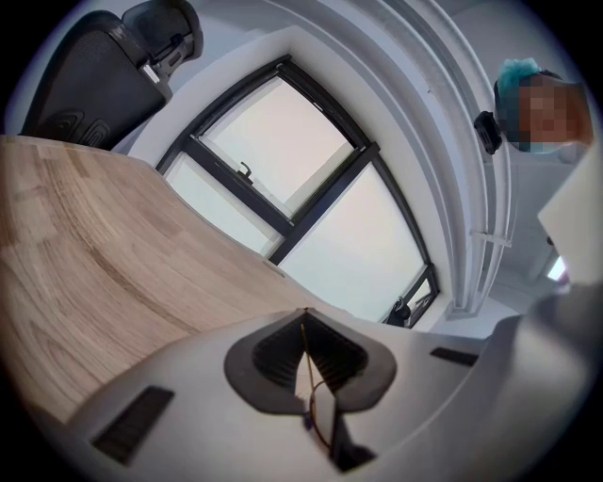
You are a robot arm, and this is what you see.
Can you tell how far the spot at column 317, row 107 is from the camera? A rough figure will do.
723 mm

Next, the distance between the spot at column 383, row 287 and the thin golden spoon located at column 305, row 346. A rough figure will do.
1575 mm

I want to know how far the spot at column 178, row 225 is from the spot at column 317, row 107. A rough figure will do.
1011 mm

Camera distance of the thin golden spoon located at column 305, row 346? A rough figure will do.
89 mm

What's the distance to the spot at column 383, row 287 from the camera position? A rough figure will do.
1337 mm

Now find how far the spot at column 403, row 231 is from the spot at column 358, row 311. A rough figure will do.
926 mm

